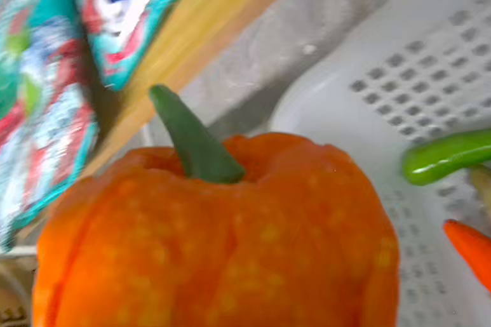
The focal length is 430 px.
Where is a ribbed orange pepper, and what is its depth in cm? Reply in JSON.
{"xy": [218, 291], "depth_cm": 6.0}
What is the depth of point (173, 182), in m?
0.071
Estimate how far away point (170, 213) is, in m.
0.065
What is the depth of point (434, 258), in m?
0.241
